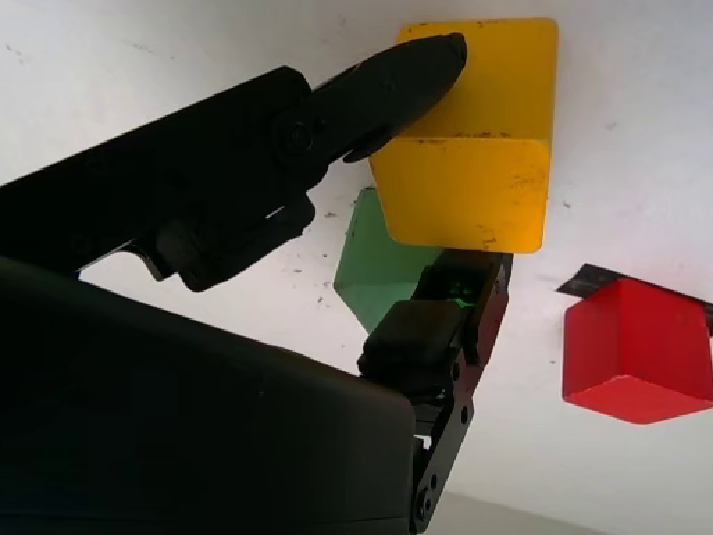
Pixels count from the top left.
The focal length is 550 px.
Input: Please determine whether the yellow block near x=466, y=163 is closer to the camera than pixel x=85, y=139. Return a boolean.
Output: true
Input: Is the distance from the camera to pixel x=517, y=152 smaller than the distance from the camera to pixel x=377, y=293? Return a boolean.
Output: true
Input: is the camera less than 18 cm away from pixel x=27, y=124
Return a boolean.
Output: false
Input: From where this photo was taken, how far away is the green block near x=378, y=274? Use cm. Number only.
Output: 20.5
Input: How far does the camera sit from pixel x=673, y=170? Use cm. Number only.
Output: 18.8
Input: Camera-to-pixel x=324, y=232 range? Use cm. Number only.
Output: 27.5
